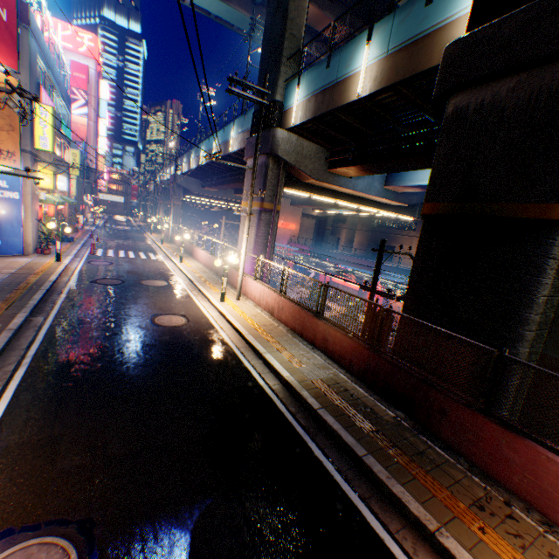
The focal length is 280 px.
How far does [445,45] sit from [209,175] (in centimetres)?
3529

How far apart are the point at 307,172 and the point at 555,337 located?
15.0 metres

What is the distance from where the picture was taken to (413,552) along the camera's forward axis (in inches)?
150

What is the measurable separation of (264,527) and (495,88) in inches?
387

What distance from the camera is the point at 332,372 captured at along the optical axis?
8.00m

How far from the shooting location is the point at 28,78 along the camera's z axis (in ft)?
48.2

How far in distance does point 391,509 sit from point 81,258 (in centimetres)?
2131

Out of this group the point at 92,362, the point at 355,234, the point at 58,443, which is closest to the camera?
the point at 58,443

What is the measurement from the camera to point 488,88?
6.65 meters

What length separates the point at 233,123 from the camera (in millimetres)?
23484

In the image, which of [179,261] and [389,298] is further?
[179,261]

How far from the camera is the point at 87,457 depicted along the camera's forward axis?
4.48 meters

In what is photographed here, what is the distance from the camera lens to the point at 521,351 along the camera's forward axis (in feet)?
20.2

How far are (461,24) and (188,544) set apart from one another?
13137 millimetres

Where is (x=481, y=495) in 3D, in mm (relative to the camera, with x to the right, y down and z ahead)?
(3354, 3586, 4637)

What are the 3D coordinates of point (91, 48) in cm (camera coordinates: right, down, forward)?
(-3466, -4254, 5147)

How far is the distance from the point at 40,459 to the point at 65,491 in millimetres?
814

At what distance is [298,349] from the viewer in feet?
30.0

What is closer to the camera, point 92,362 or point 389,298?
point 92,362

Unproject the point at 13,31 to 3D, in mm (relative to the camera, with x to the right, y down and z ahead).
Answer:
(-12928, -12079, 13586)

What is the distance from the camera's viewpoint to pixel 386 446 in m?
5.41

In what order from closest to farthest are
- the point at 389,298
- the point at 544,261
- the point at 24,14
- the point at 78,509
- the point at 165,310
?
the point at 78,509, the point at 544,261, the point at 389,298, the point at 165,310, the point at 24,14
